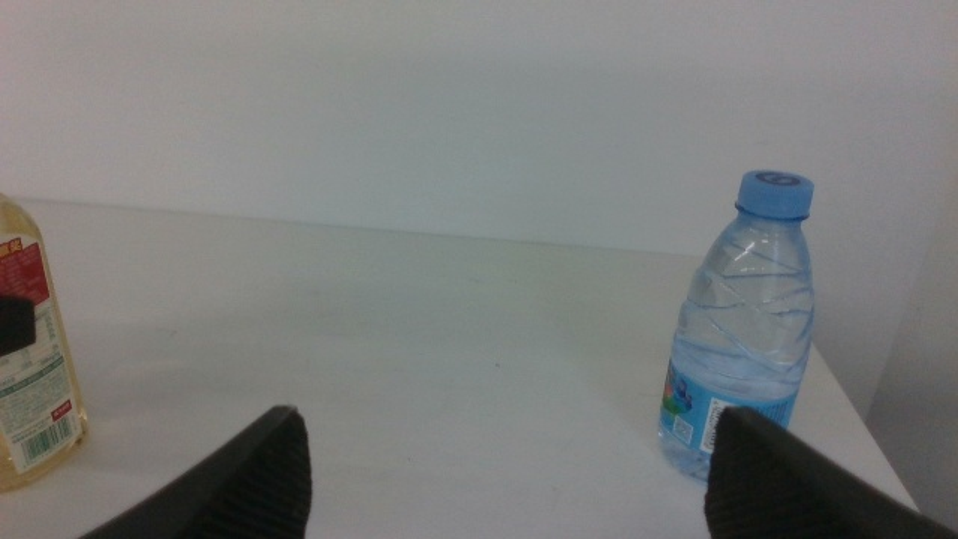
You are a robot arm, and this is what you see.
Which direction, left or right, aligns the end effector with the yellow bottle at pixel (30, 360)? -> left
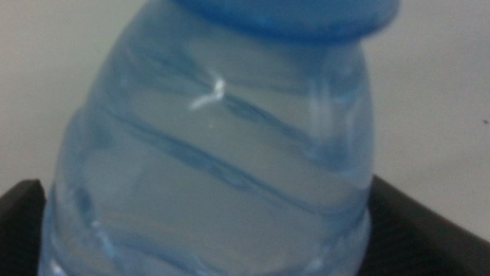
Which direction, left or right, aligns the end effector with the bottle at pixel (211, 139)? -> right
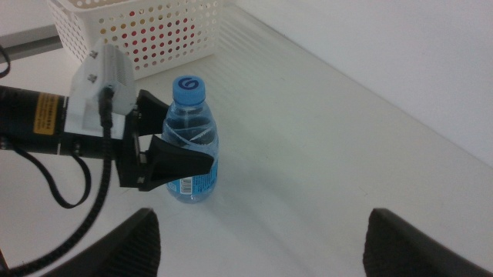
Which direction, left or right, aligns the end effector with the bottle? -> left
